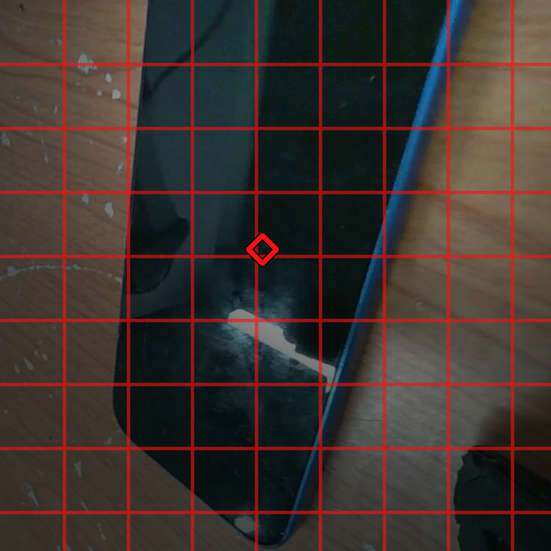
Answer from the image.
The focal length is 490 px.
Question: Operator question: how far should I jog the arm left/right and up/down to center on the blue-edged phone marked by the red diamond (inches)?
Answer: 0.4 to the right; 1.3 up

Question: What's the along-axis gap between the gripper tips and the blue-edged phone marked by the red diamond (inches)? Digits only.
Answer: 1.2

